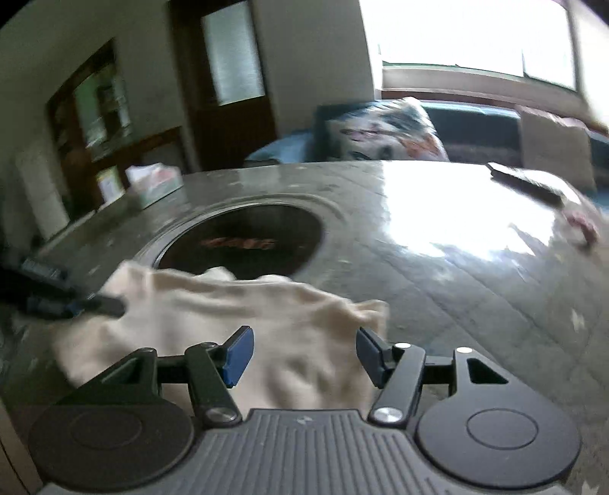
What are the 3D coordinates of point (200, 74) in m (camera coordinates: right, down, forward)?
(-0.960, -1.747, 2.048)

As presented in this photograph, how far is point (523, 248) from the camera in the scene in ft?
0.83

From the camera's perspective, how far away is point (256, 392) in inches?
6.15

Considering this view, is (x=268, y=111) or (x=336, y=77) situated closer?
(x=336, y=77)

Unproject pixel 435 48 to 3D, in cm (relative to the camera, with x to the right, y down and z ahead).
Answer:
(115.1, -189.8, 174.1)

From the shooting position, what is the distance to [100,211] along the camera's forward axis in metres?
0.65

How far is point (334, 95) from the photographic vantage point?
1.71 meters

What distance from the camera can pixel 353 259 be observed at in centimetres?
28.8

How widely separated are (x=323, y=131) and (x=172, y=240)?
5.087ft

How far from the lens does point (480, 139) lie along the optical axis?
139.4 cm

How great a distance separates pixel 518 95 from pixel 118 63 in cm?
382.8

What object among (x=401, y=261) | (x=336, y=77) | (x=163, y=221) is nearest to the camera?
(x=401, y=261)

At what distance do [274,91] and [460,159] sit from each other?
139.7 cm

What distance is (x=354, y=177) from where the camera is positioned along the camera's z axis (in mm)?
493

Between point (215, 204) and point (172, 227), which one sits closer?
point (172, 227)

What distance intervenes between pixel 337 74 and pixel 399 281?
1904 millimetres

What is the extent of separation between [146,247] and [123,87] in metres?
2.95

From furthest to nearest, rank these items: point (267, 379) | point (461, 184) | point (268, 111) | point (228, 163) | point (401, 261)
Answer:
1. point (228, 163)
2. point (268, 111)
3. point (461, 184)
4. point (401, 261)
5. point (267, 379)

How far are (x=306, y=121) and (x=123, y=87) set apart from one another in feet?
6.77

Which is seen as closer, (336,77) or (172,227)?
(172,227)

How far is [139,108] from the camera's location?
216.0cm

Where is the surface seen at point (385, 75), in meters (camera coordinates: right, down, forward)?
(0.689, -1.609, 1.954)

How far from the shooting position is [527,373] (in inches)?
5.56
